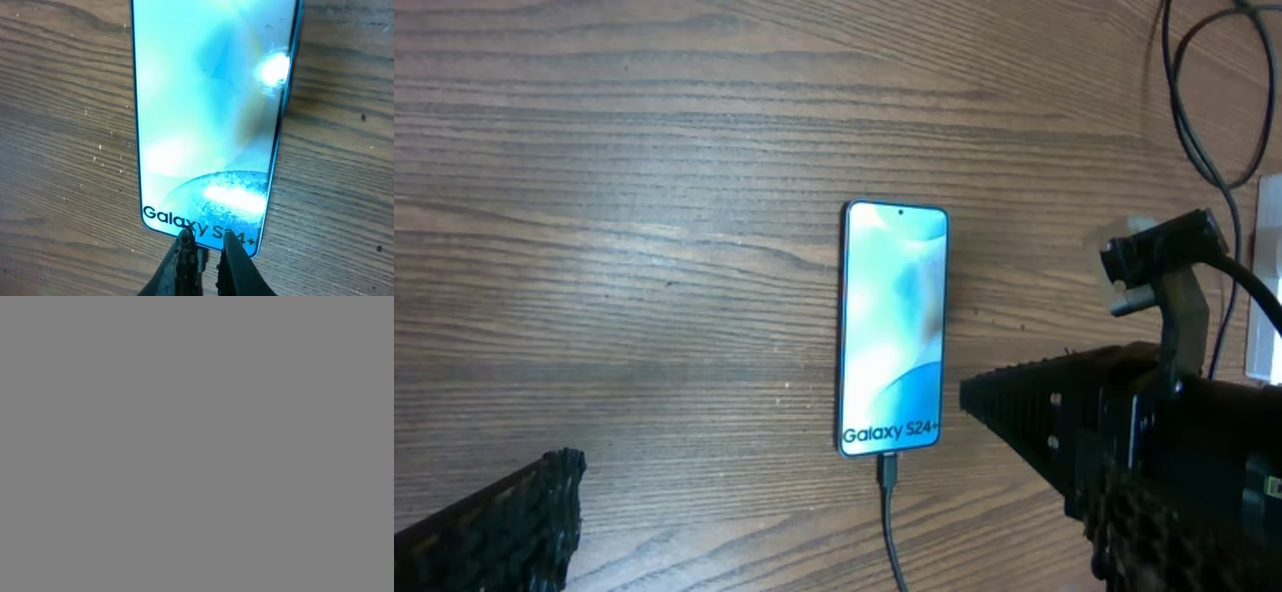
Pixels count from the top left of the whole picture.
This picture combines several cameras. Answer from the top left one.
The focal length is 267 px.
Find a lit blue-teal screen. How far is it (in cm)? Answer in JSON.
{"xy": [209, 115], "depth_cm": 12.7}
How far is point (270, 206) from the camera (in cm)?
14.6
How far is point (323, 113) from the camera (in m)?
0.120
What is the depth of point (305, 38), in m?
0.112
